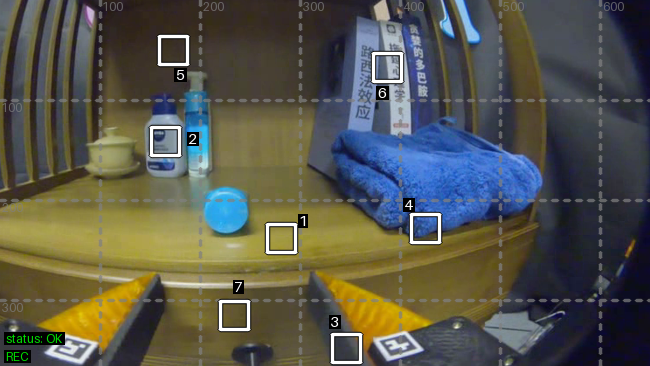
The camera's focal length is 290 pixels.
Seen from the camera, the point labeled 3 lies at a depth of 0.089 m.
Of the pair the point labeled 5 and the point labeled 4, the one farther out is the point labeled 5.
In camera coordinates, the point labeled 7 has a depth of 0.147 m.
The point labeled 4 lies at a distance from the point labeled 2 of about 0.373 m.
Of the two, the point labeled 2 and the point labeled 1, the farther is the point labeled 2.
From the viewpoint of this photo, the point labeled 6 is 0.361 m away.
